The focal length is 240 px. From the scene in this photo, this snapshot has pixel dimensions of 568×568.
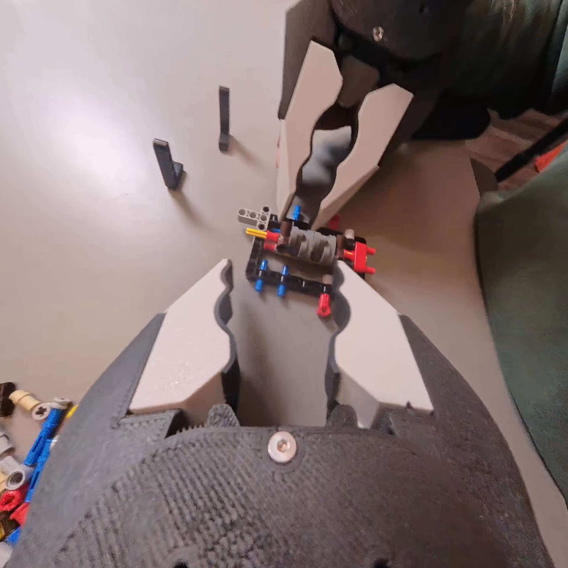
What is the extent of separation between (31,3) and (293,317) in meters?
0.378

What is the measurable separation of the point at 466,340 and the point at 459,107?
0.271 m

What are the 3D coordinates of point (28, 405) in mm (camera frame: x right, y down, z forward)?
(-127, 60, 119)

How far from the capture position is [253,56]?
267mm

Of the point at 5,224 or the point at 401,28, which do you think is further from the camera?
the point at 5,224

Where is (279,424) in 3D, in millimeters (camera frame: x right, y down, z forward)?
(-3, 85, 145)

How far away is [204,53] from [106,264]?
0.821 ft

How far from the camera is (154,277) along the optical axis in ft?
0.522

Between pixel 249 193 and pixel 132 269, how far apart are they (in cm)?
10.6

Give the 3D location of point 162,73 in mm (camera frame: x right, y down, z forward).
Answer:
(-116, -201, 228)

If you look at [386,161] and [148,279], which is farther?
[386,161]

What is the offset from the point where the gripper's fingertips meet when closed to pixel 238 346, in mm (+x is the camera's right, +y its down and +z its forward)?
(-30, 55, 3)

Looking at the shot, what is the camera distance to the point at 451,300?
20.6 centimetres

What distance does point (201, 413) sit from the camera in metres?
0.066

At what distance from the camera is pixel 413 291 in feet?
0.659

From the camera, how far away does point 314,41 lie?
0.134m

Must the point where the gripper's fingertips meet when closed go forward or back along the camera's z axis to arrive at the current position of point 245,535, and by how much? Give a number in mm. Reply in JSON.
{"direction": "back", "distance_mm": 113}

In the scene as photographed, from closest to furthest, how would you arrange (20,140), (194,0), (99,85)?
(20,140), (99,85), (194,0)

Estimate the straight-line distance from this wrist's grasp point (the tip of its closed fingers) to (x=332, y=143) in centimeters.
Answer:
16.8

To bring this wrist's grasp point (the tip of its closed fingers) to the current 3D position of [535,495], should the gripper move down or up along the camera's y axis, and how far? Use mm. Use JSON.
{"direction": "down", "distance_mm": 158}

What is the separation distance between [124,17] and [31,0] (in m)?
0.077

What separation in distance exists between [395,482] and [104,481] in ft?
0.188

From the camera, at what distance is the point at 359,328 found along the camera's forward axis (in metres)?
0.086

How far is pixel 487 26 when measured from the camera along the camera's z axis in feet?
0.700

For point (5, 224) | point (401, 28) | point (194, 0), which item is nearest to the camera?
point (401, 28)

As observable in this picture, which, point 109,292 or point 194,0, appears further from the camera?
point 194,0

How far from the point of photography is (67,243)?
15.5 centimetres
